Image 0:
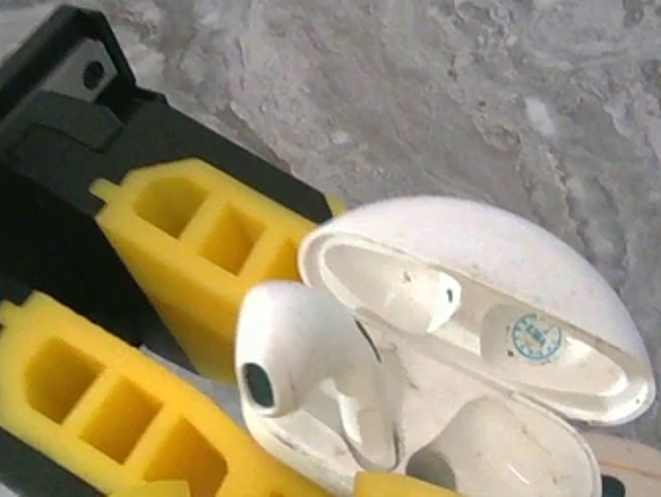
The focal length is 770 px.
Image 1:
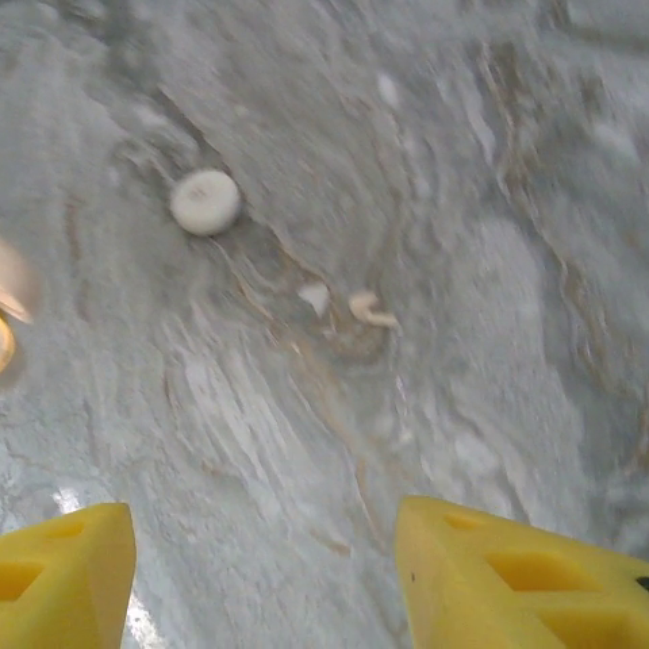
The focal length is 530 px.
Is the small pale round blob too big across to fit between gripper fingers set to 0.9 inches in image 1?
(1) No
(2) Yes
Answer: 2
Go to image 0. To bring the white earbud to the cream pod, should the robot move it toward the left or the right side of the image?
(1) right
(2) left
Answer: 1
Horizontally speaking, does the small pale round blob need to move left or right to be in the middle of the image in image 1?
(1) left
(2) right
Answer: 2
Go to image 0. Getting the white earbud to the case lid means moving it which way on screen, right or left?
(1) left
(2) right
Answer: 2
